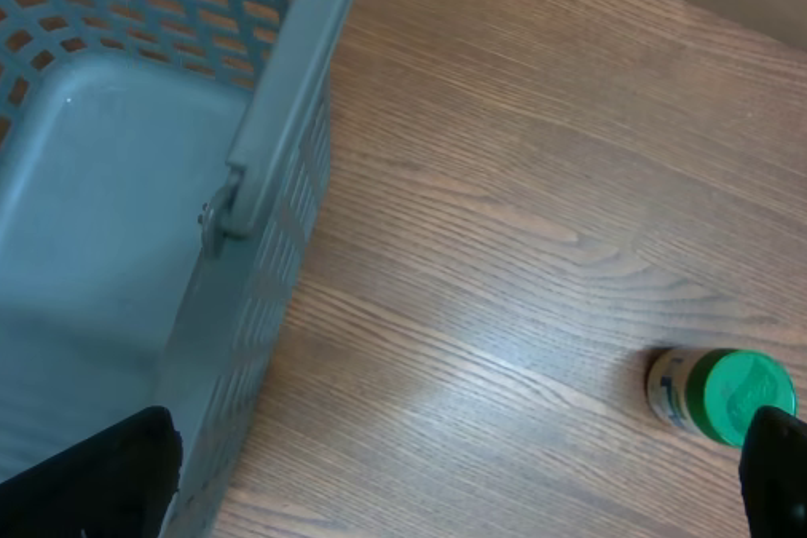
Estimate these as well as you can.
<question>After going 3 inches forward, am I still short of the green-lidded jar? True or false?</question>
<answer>true</answer>
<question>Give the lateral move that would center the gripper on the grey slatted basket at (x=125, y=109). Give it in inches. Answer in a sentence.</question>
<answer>The left-right offset of the grey slatted basket with respect to the end effector is 9.9 inches to the left.</answer>
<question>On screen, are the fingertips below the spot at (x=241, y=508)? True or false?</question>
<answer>False.</answer>
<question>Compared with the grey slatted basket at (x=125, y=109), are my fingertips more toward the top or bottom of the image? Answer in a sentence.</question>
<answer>The fingertips are nearer the bottom of the image than the grey slatted basket at (x=125, y=109).</answer>
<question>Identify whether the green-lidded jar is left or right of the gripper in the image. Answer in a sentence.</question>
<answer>From the hand's current position, the green-lidded jar is to the right.</answer>
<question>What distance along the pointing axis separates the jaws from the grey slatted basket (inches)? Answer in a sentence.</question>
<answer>In the gripper's forward direction, the gap from the tips to the grey slatted basket measures 14.1 inches.</answer>
